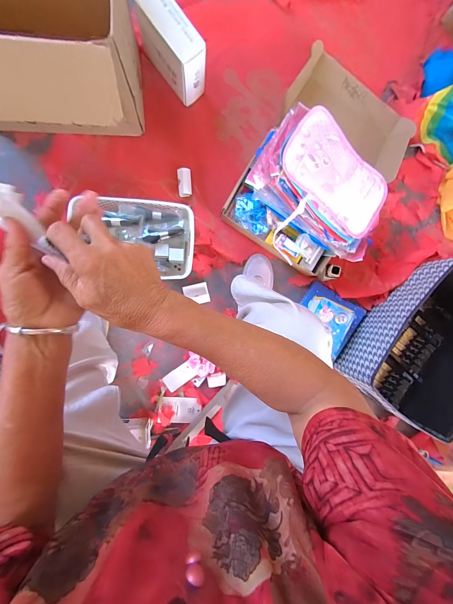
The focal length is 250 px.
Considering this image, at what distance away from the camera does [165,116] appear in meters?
0.719

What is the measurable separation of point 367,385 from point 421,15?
116.4 cm

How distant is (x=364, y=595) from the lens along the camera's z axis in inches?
4.50

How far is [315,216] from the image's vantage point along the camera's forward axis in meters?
0.612

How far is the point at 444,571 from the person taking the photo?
0.118 m

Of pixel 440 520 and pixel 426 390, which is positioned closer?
pixel 440 520

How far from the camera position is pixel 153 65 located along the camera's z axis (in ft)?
2.331

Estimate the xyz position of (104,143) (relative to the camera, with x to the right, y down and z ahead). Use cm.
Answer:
(-33.5, -43.5, 69.0)

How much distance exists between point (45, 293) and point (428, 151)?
3.511 ft

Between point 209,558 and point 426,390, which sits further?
point 426,390

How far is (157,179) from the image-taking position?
0.711 metres

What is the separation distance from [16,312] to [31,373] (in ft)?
0.198

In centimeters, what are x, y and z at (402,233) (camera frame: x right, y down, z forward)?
(58.5, -22.9, 83.7)

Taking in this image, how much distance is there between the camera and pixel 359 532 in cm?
14.4

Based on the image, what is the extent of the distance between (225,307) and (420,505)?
0.623 m

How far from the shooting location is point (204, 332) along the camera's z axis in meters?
0.245

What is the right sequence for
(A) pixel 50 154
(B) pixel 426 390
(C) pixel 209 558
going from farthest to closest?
(B) pixel 426 390 → (A) pixel 50 154 → (C) pixel 209 558

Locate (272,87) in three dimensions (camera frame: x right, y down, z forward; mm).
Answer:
(139, -646, 757)

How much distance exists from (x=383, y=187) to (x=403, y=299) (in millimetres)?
303

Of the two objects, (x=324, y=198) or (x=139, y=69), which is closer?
(x=324, y=198)

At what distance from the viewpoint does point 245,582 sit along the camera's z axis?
0.147 m

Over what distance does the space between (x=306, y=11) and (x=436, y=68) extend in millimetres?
433

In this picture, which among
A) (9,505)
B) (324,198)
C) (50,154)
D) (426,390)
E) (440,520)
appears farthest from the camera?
(426,390)
